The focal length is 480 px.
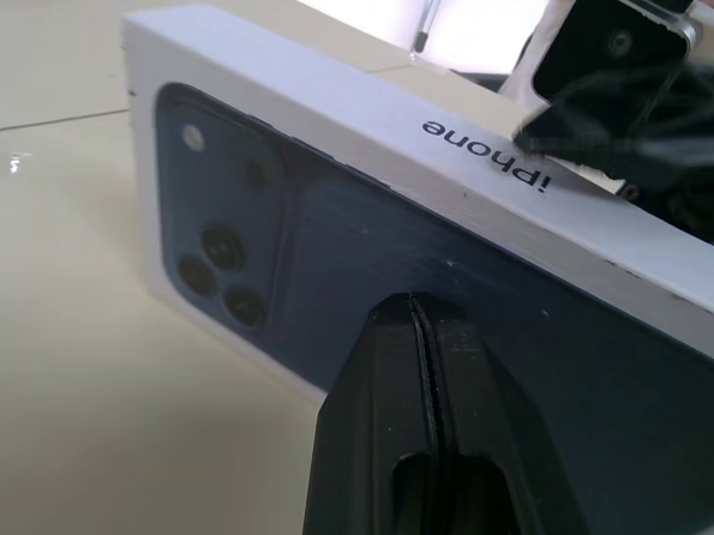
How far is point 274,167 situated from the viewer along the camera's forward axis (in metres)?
0.106

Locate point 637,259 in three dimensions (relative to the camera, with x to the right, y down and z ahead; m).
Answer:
(0.050, -0.001, 0.083)

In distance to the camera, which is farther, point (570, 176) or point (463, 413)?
point (570, 176)

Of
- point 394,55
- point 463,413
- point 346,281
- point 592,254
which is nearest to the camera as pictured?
point 463,413

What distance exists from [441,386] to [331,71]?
0.078 meters

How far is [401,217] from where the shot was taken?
9.7 cm

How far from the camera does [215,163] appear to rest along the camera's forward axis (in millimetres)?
114

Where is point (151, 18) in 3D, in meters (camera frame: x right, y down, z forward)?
(-0.048, -0.059, 0.110)

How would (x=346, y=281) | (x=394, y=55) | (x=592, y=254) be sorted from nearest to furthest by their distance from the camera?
(x=592, y=254) < (x=346, y=281) < (x=394, y=55)

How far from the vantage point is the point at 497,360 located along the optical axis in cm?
7.4

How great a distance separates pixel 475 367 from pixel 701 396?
0.051 m

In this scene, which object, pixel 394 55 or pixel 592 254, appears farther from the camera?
pixel 394 55

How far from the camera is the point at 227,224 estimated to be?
0.122 meters

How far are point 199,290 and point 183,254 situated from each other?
0.014m

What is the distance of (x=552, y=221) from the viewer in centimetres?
8.5

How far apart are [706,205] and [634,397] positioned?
6.0 centimetres

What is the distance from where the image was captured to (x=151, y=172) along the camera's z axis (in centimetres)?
12.9

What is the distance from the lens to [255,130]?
4.09 inches

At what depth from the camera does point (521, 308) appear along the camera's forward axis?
3.73 inches

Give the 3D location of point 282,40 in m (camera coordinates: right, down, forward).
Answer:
(-0.019, -0.057, 0.117)

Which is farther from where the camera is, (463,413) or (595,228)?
(595,228)
